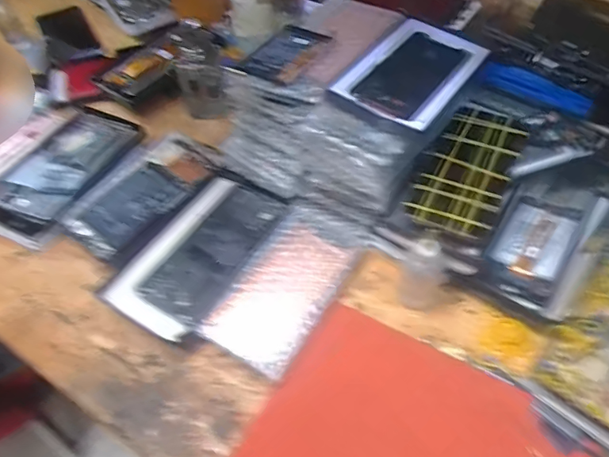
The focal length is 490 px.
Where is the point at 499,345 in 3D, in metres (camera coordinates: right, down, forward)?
(0.179, 0.107, 0.446)

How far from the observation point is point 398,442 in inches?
15.59

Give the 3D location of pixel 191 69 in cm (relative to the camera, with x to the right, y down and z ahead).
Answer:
(-14.5, -20.5, 63.6)

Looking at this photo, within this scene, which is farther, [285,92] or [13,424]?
[13,424]

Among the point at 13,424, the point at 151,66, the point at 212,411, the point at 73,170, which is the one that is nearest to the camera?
the point at 212,411

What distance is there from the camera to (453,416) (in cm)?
40.8

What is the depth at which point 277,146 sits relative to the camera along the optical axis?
50.8 cm

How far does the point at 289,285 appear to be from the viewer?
0.470m

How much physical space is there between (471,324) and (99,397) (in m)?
0.338

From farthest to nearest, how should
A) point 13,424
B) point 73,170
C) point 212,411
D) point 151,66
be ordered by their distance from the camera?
1. point 13,424
2. point 151,66
3. point 73,170
4. point 212,411

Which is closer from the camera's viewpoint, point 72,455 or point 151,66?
point 151,66

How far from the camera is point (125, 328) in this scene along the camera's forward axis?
1.559ft

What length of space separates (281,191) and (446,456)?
30.2 centimetres

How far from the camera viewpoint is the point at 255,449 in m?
0.389

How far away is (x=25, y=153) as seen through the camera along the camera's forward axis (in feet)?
1.971

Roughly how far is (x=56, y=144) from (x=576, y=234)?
1.906ft

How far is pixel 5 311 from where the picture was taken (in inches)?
19.40

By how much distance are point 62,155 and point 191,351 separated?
29.6 cm

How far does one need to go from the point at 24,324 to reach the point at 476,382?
42.5 centimetres

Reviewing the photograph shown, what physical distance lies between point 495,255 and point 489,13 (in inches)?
10.53

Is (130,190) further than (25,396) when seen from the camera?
No

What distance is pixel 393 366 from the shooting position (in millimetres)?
429

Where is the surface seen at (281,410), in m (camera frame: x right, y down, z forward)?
(-0.018, 0.150, 0.406)
